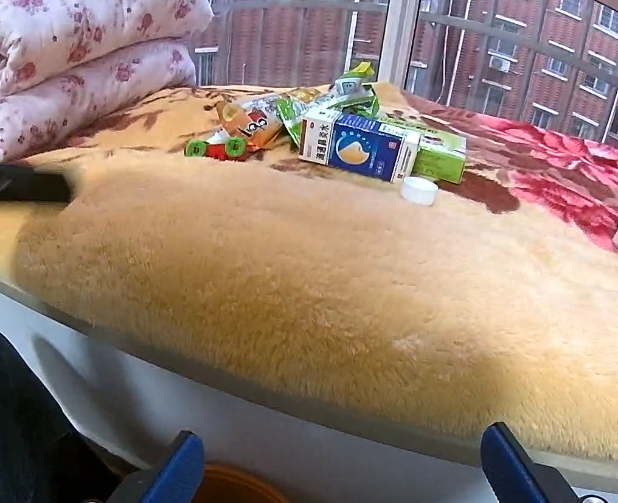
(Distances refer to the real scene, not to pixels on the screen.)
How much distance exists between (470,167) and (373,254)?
305 millimetres

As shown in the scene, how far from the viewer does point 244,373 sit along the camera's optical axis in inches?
7.15

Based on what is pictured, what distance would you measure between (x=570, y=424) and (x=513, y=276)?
9.3 cm

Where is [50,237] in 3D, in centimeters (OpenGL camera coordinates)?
(-18.9, 2.1, -22.7)

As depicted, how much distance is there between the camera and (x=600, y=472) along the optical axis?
0.466 feet

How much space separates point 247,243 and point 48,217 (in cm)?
17.9

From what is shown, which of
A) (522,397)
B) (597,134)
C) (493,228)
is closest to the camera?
(522,397)

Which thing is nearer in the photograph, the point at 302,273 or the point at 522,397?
the point at 522,397

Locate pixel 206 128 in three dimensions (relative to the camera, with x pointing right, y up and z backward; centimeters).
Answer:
(-13.4, 16.5, -46.2)

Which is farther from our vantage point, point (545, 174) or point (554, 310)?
point (545, 174)

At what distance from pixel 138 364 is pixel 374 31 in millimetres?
827

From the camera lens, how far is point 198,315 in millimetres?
183

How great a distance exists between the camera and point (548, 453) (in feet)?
0.47

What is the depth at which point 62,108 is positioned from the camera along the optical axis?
1.517 feet

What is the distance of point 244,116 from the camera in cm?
41.0

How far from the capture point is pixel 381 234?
0.21m

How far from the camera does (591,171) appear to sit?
52.6 centimetres

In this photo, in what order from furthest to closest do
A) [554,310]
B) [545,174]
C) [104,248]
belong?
[545,174], [104,248], [554,310]

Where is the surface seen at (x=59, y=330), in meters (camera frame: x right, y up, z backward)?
(-0.258, -0.065, -0.316)

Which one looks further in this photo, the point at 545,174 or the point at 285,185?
the point at 545,174

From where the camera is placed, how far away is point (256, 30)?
859 millimetres

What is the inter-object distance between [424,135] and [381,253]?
269 millimetres

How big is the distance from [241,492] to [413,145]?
0.38m
